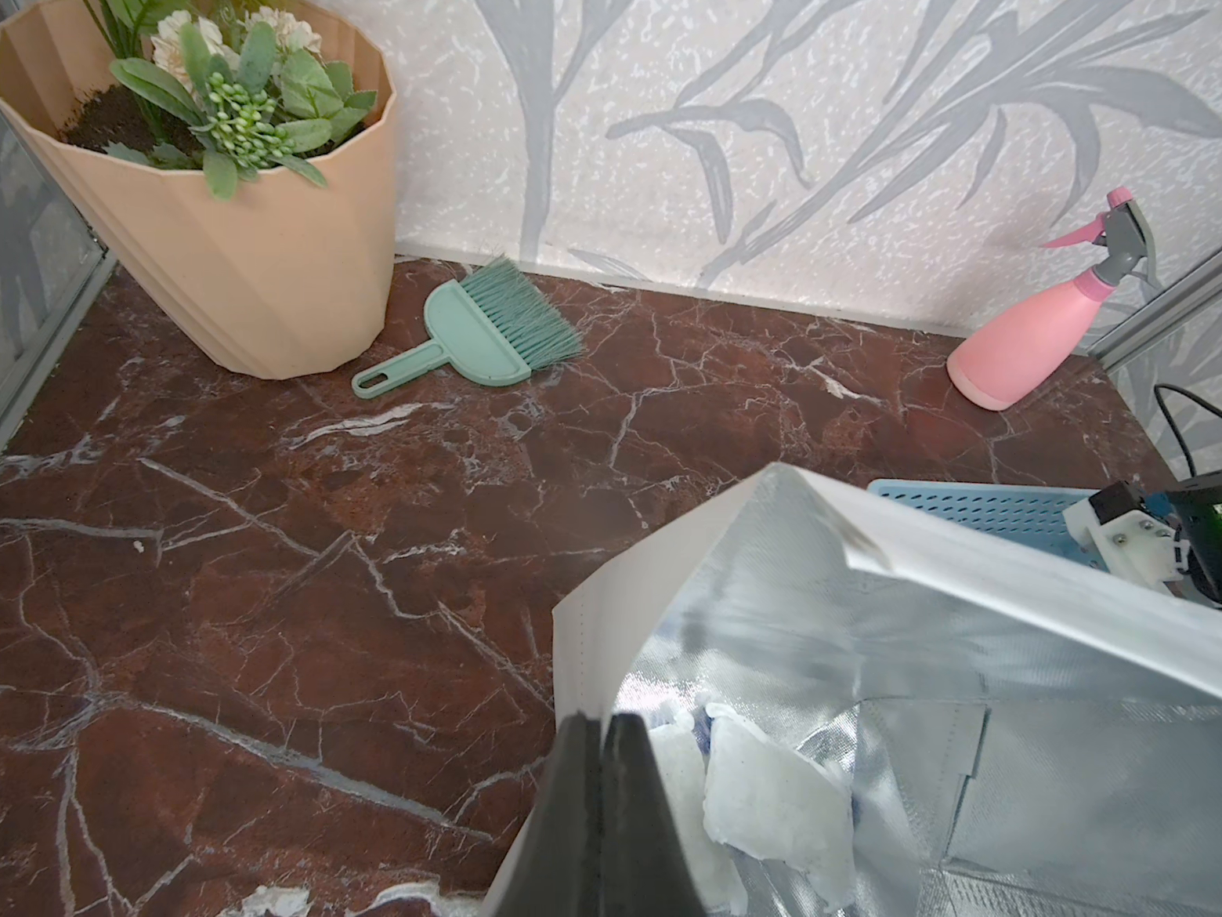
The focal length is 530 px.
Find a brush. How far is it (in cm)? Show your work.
Position in the image: (498, 331)
Edges: (355, 392), (547, 302)
Span in the image = sqrt((547 - 355)^2 + (392 - 302)^2) = 212 px
Physical span: about 18.9 cm
Depth = focal length * physical span / span in the image = 530 * 18.9 / 212 = 47.2 cm
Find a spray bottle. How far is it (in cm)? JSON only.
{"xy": [1021, 346], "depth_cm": 55.2}
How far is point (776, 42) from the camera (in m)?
0.43
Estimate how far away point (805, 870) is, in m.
0.27
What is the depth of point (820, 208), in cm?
55.6
